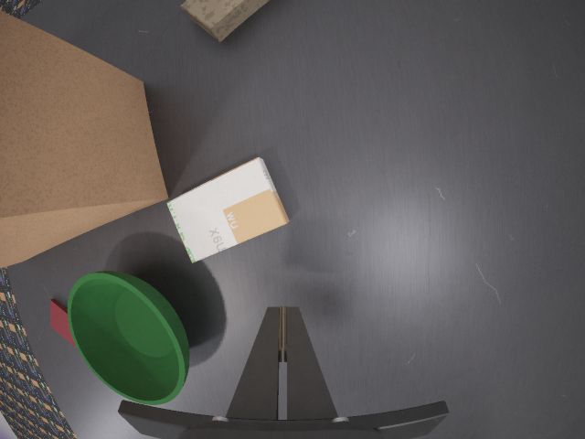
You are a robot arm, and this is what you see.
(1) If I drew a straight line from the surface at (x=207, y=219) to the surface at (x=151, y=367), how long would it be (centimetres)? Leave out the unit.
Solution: 12
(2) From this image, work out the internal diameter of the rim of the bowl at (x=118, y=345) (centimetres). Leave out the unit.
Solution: 9
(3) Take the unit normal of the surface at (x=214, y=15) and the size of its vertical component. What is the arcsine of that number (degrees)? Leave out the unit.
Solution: 89
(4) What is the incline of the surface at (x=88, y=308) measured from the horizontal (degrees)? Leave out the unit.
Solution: 64
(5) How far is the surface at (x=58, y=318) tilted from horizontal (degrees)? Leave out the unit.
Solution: 0
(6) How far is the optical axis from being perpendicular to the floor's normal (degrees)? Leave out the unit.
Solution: 82
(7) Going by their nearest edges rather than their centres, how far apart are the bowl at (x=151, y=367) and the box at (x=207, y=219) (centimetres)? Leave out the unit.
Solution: 3
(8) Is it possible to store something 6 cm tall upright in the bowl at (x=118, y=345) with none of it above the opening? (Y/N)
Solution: N
